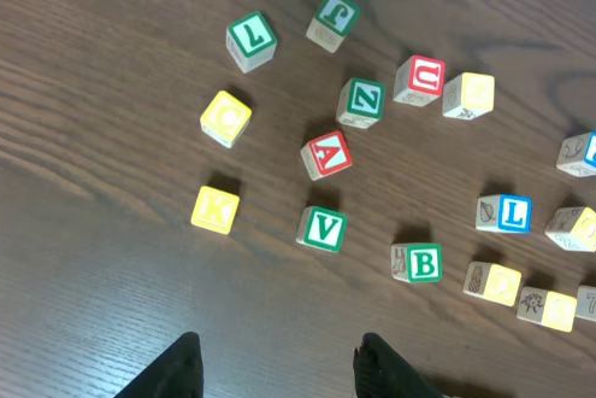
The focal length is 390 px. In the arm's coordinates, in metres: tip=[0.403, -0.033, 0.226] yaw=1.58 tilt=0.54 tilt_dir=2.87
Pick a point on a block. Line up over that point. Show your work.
Block: at (226, 115)
Where the gripper would land: (227, 275)
Error right in the picture ≈ -0.004 m
Error up in the picture ≈ 0.123 m
Picture right, in the arm's axes = (cos(yaw), sin(yaw)) = (cos(1.58), sin(1.58)) = (-0.009, 1.000)
Picture up, in the arm's axes = (-sin(yaw), cos(yaw)) = (-1.000, -0.009)
Move = error right * picture right + error up * picture up = -0.004 * (-0.009, 1.000) + 0.123 * (-1.000, -0.009) = (-0.123, -0.005) m
New position = tip + move = (0.403, -0.033) + (-0.123, -0.005) = (0.280, -0.038) m
Length of the move = sqrt((-0.123)^2 + (-0.005)^2) = 0.123 m
Lined up before moving (within 0.02 m)? 0.123 >= 0.02, so no
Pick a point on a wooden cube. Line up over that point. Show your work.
Wooden cube: at (590, 150)
Where the gripper would land: (227, 275)
Error right in the picture ≈ 0.316 m
Error up in the picture ≈ 0.112 m
Picture right, in the arm's axes = (cos(yaw), sin(yaw)) = (cos(1.58), sin(1.58)) = (-0.009, 1.000)
Picture up, in the arm's axes = (-sin(yaw), cos(yaw)) = (-1.000, -0.009)
Move = error right * picture right + error up * picture up = 0.316 * (-0.009, 1.000) + 0.112 * (-1.000, -0.009) = (-0.115, 0.315) m
New position = tip + move = (0.403, -0.033) + (-0.115, 0.315) = (0.288, 0.282) m
Length of the move = sqrt((-0.115)^2 + 0.315^2) = 0.335 m
Lined up before moving (within 0.02 m)? 0.335 >= 0.02, so no
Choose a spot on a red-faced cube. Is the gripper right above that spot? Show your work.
Red-faced cube: at (325, 154)
Where the gripper would land: (227, 275)
Error right in the picture ≈ 0.074 m
Error up in the picture ≈ 0.096 m
Picture right, in the arm's axes = (cos(yaw), sin(yaw)) = (cos(1.58), sin(1.58)) = (-0.009, 1.000)
Picture up, in the arm's axes = (-sin(yaw), cos(yaw)) = (-1.000, -0.009)
Move = error right * picture right + error up * picture up = 0.074 * (-0.009, 1.000) + 0.096 * (-1.000, -0.009) = (-0.097, 0.073) m
New position = tip + move = (0.403, -0.033) + (-0.097, 0.073) = (0.306, 0.040) m
Length of the move = sqrt((-0.097)^2 + 0.073^2) = 0.121 m
Lined up (within 0.02 m)? 0.121 >= 0.02, so no
